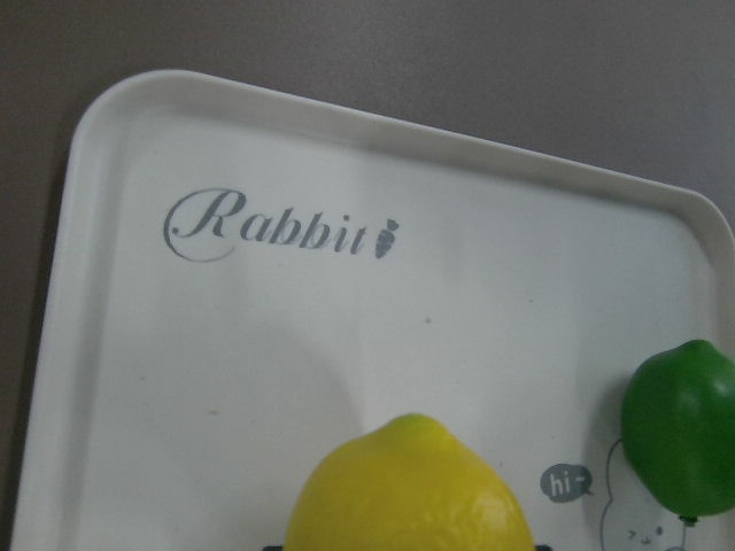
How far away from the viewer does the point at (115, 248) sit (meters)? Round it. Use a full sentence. Measured from the camera, the point at (115, 248) is 0.18 meters away.
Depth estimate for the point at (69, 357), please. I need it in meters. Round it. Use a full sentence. The point at (69, 357) lies at roughly 0.16 meters from the camera.
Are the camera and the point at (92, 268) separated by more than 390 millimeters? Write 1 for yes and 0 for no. 0
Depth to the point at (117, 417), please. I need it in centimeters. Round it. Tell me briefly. The point at (117, 417) sits 17 centimeters from the camera.
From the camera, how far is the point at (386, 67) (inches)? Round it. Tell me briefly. The point at (386, 67) sits 9 inches from the camera.
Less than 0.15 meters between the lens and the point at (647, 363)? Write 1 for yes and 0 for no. 0
